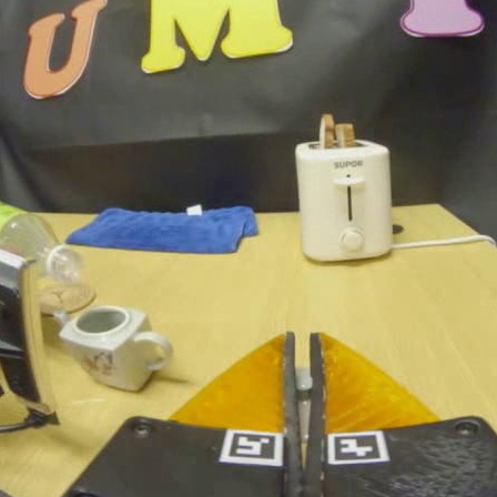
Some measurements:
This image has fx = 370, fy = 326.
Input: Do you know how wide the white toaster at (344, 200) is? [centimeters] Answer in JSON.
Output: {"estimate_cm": 12.1}
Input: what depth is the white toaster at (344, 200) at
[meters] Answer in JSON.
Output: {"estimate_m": 0.471}
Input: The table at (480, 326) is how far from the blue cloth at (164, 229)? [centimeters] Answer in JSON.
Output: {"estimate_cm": 55.1}
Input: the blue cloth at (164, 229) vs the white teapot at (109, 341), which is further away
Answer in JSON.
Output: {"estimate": "blue cloth"}
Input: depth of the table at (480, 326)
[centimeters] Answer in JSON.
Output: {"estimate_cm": 29.2}
